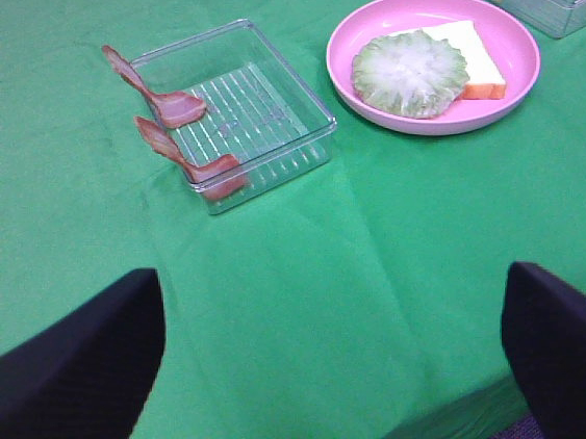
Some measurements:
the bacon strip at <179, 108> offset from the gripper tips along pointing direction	40.5cm
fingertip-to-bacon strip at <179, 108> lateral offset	14.7cm left
